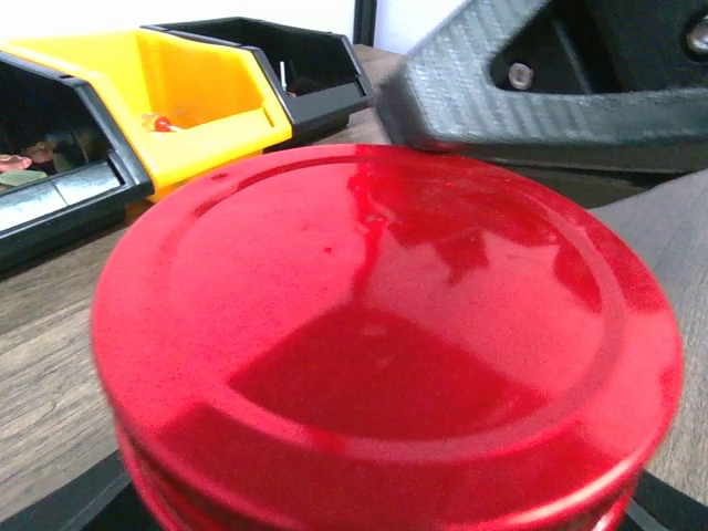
Pixel (464, 222) has a depth from the camera of 67 millimetres.
The image puts the red lid @ (376, 354) at a depth of 50 millimetres.
Looking at pixel (92, 165) and pixel (470, 96), the one further back is pixel (92, 165).
Between pixel (398, 49) and pixel (644, 91), the greater distance from the camera belongs to pixel (398, 49).
